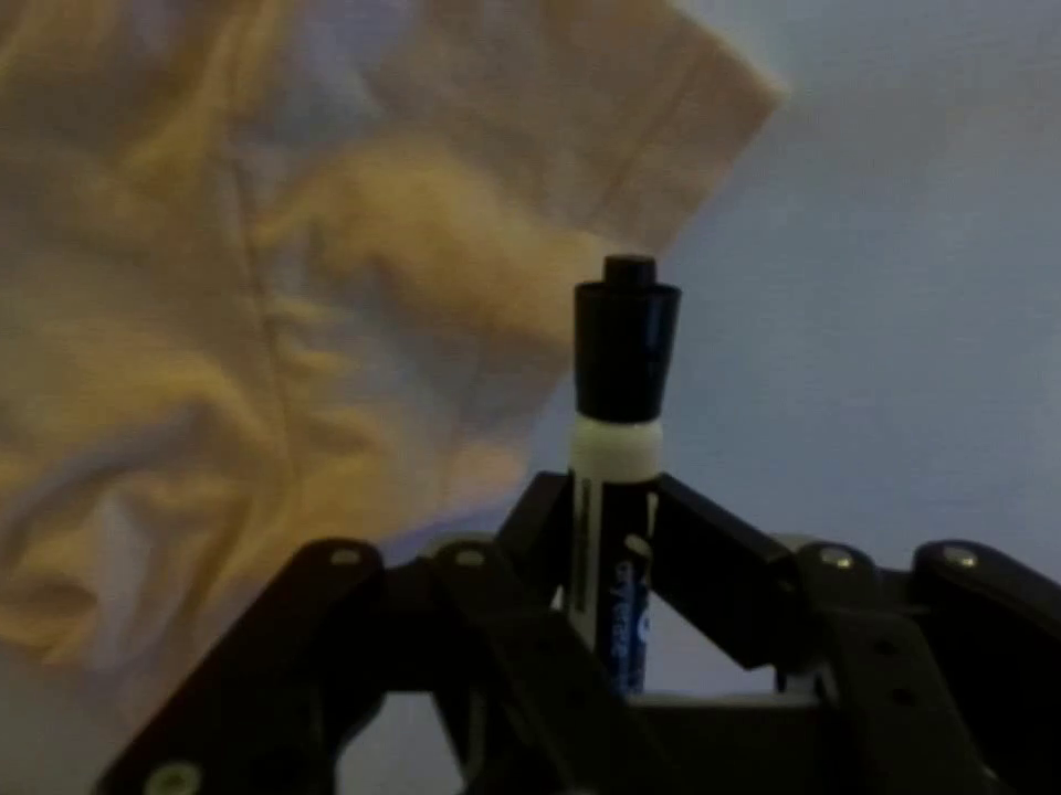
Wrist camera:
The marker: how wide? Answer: In reality, the marker is 16 mm wide.
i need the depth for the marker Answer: Relative to the camera, the marker sits at a depth of 138 mm.
